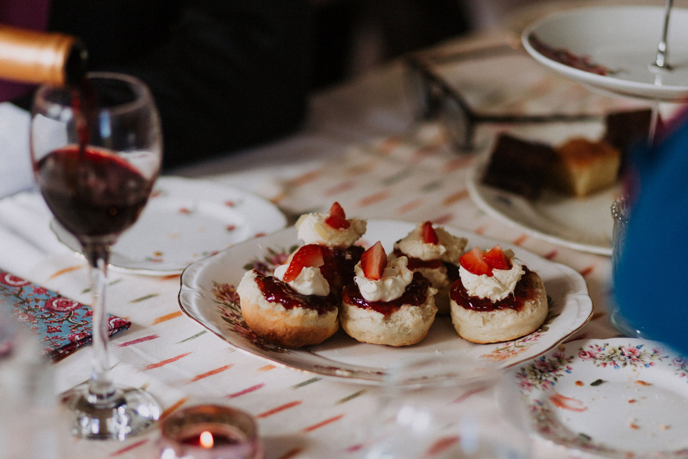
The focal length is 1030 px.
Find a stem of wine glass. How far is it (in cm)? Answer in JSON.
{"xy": [99, 327], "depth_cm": 54.6}
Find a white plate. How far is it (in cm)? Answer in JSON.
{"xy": [351, 354], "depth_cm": 61.8}
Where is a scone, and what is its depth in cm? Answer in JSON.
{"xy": [387, 302], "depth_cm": 61.4}
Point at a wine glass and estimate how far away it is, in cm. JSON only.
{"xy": [96, 210], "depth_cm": 51.6}
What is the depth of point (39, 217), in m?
0.786
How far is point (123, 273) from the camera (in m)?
0.717
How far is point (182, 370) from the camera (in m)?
0.608
